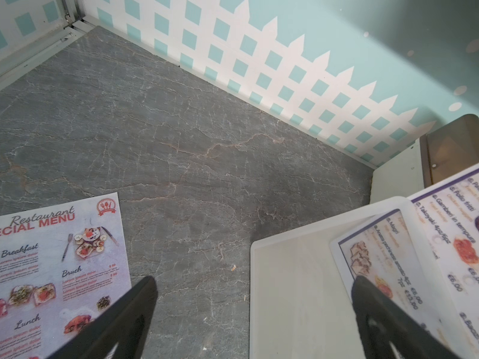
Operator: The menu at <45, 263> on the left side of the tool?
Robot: Yes
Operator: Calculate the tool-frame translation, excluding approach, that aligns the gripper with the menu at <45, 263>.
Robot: Left: 8.9 in; down: 3.6 in
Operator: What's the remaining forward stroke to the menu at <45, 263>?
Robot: 3.6 in
